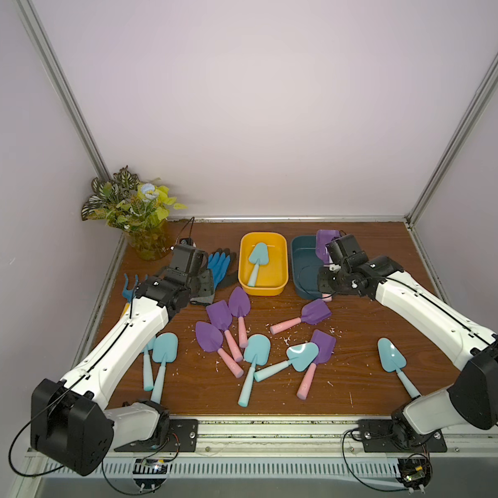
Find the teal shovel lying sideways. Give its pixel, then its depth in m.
(299, 356), 0.875 m
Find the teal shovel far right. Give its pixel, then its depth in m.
(392, 360), 0.857 m
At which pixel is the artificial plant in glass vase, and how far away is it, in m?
(138, 207), 0.996 m
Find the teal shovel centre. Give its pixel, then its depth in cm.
(257, 349), 88.4 cm
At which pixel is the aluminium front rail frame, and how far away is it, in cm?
(243, 457), 72.9 cm
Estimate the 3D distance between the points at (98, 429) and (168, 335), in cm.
49.5
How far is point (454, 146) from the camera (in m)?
0.972
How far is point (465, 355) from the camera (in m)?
0.437
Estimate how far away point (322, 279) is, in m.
0.754
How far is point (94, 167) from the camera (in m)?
1.031
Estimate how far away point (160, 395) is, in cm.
80.0
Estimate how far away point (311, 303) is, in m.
0.969
